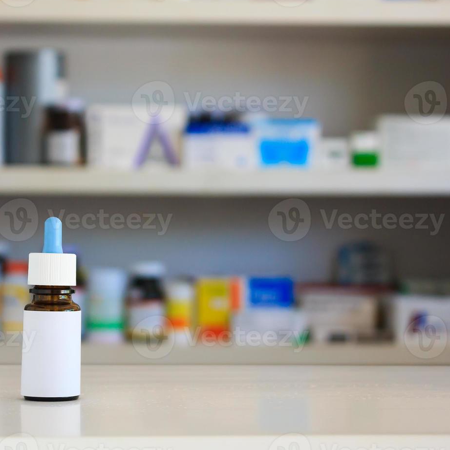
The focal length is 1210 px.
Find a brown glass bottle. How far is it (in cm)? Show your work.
Position in the image: (53, 305)
Edge pixels: (51, 399), (53, 286)
Span in pixels = sqrt((53 - 51)^2 + (399 - 286)^2) = 113 px
Real span ≈ 5.2 cm
Distance from the camera = focal length * real span / span in pixels = 1210 * 5.2 / 113 = 55.7 cm
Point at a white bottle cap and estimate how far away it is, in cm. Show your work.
Position in the image: (52, 260)
Edge pixels: (52, 285), (53, 217)
Span in pixels = sqrt((53 - 52)^2 + (285 - 217)^2) = 68 px
Real span ≈ 3.1 cm
Distance from the camera = focal length * real span / span in pixels = 1210 * 3.1 / 68 = 55.2 cm
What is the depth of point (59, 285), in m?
0.554
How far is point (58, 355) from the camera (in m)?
0.549
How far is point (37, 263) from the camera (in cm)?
55.2
